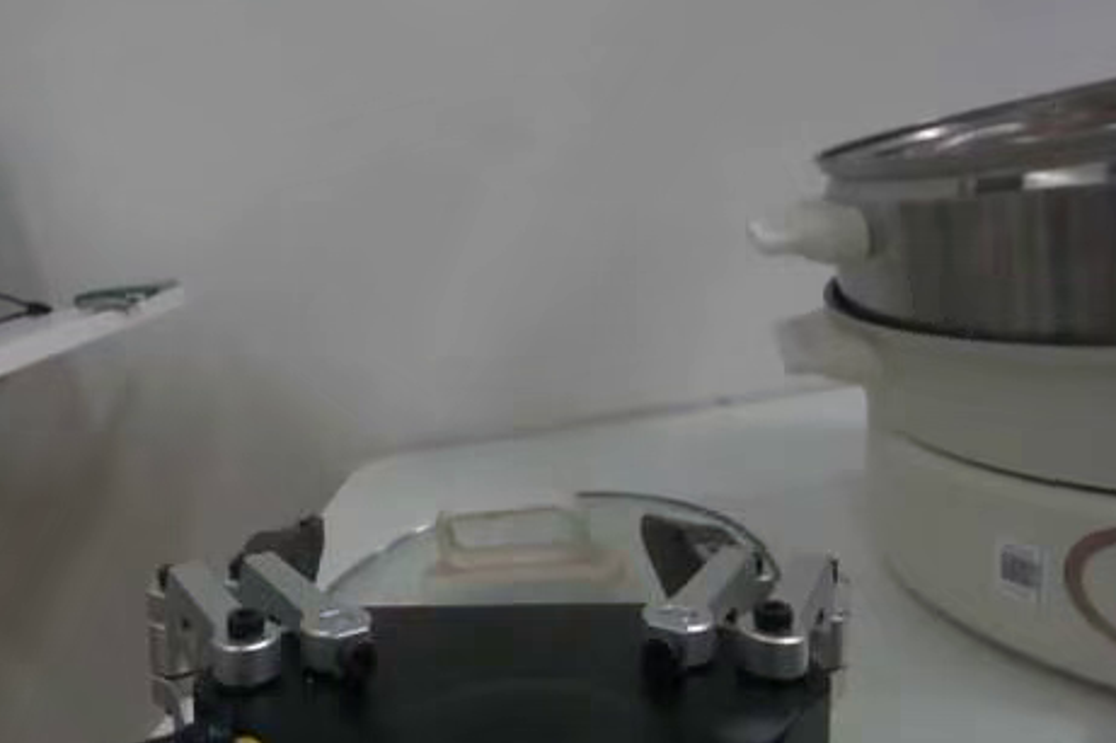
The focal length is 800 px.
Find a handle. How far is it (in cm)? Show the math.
Pixel: (819, 228)
Edge pixels: (749, 231), (867, 231)
Apparent size = 867 − 749 = 118 px
True size ≈ 5.3 cm
Distance from the camera = focal length × true size / apparent size = 800 × 5.3 / 118 = 35.9 cm
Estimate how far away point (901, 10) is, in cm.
61.2
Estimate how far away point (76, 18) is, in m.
0.752
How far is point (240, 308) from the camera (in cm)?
79.0
